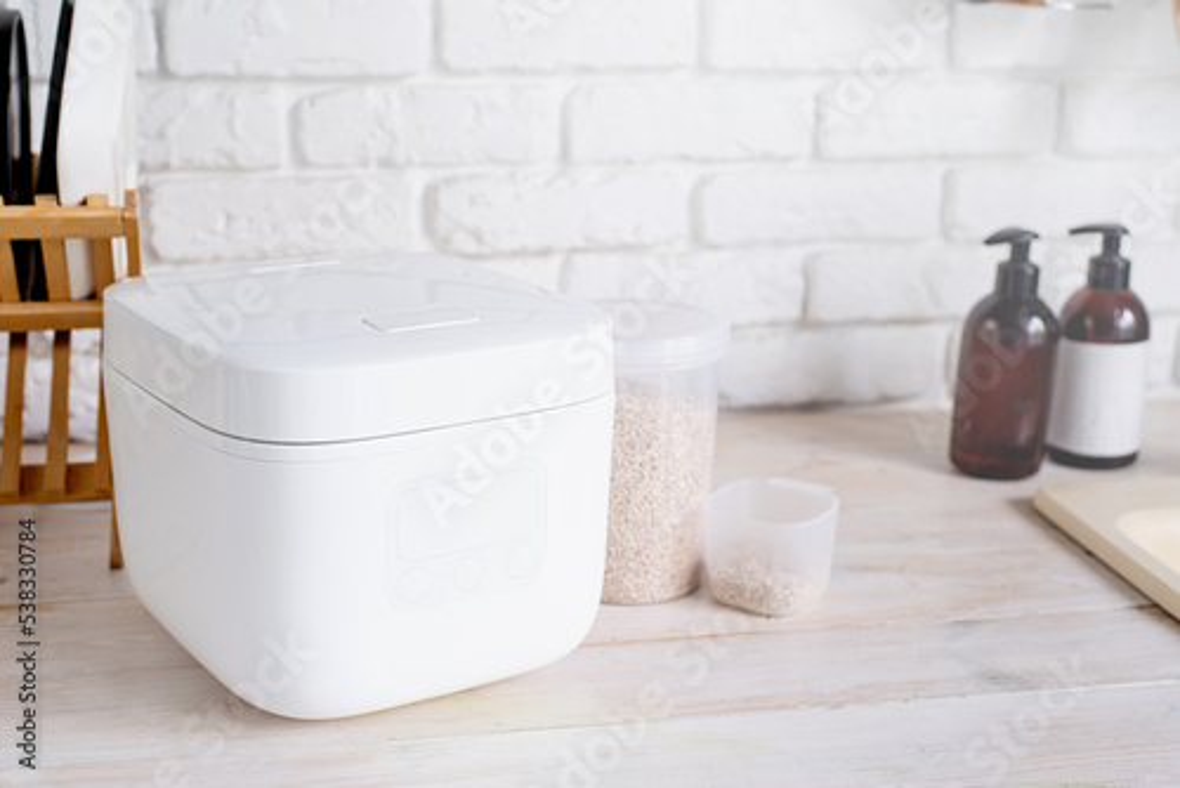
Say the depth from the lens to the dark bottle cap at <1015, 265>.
It's 1539 mm away.
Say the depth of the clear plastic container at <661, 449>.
It's 1335 mm away.
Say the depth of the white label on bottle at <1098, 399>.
It's 1588 mm away.
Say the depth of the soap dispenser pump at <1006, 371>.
It's 1564 mm away.
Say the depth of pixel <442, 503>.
It's 1164 mm away.
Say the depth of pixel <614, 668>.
It's 1278 mm away.
